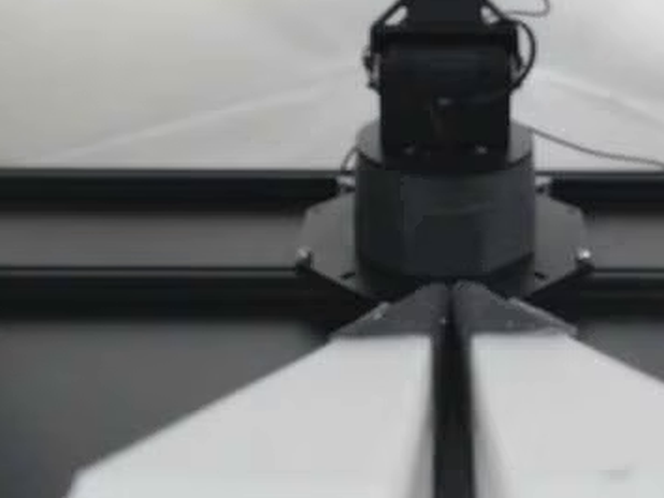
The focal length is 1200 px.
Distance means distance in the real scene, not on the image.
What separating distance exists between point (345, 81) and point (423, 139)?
0.963 feet

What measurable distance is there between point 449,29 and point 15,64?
17.19 inches

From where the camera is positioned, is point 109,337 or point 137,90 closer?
point 109,337

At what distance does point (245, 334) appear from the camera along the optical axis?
769 millimetres

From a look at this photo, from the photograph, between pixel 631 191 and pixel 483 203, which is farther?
pixel 631 191

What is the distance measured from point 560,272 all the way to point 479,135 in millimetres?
105

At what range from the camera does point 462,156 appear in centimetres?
76.4

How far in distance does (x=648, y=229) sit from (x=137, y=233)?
0.38 meters

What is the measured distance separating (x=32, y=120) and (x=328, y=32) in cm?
25.6

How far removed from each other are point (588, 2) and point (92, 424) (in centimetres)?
54.3

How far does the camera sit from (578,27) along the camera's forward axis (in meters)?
0.99

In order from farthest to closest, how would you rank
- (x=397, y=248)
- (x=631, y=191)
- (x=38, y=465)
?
(x=631, y=191), (x=397, y=248), (x=38, y=465)

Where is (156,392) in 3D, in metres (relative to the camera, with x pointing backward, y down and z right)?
(-0.717, 0.084, -0.102)

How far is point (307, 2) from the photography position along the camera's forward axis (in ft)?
3.30

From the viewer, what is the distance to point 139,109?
1.03 m

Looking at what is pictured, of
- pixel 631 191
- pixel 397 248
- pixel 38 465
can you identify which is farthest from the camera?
pixel 631 191

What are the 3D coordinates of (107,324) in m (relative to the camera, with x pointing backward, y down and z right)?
(-0.791, 0.049, -0.144)

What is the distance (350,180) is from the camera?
946 millimetres

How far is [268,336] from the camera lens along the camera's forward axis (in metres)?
0.77

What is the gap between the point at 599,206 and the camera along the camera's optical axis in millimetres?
909

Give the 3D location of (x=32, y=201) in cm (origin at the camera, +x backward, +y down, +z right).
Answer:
(-97.5, -3.8, -23.5)

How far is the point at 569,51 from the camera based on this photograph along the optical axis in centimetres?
100.7

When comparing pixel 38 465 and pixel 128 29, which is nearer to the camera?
pixel 38 465
